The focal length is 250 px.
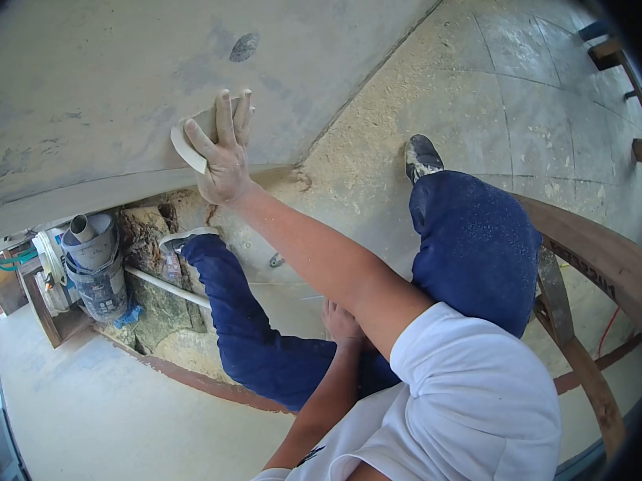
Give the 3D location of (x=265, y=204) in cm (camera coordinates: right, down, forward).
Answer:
(-7.2, -4.7, 31.6)

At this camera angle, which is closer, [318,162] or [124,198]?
[318,162]

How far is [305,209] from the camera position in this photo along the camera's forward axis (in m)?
0.705

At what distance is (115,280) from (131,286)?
0.185 metres

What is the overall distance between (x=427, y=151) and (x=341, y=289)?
443 millimetres

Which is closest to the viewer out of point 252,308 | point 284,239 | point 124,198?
point 284,239

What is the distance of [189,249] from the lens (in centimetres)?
71.4

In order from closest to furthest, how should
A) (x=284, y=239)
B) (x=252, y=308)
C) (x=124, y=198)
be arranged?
1. (x=284, y=239)
2. (x=252, y=308)
3. (x=124, y=198)

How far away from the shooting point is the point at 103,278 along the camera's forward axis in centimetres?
75.6

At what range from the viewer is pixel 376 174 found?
63.3cm

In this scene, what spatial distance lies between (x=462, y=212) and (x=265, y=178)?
60.7cm

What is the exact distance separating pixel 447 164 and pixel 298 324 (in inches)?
28.56

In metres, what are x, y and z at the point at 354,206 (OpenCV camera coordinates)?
(0.093, -0.094, 0.671)

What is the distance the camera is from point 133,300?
102.4 centimetres

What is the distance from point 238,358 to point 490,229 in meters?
0.586

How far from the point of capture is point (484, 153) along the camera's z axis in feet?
1.765

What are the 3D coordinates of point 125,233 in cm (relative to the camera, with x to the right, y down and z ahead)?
(-89.4, -3.2, 87.0)

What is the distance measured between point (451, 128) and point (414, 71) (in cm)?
18.5

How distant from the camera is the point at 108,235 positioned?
0.782m

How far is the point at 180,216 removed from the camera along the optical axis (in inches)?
32.27

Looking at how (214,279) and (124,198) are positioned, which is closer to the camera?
(214,279)

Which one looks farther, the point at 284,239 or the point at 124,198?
the point at 124,198

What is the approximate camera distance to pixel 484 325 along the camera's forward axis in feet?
0.531
